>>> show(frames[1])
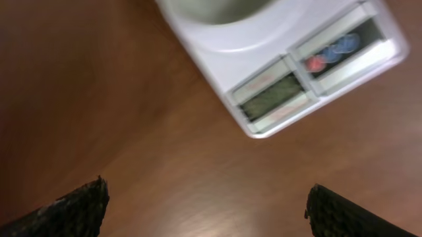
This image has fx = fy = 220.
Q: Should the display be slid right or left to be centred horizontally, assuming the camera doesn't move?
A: Left.
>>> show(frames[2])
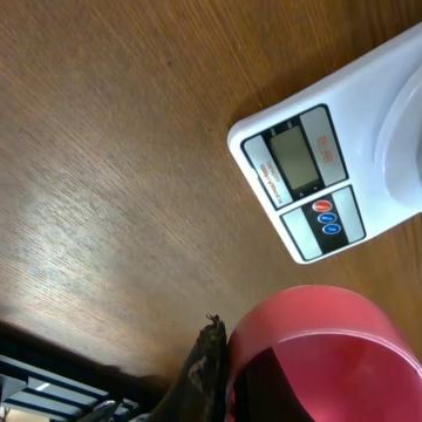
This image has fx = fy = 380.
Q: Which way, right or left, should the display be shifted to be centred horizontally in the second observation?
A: Left.
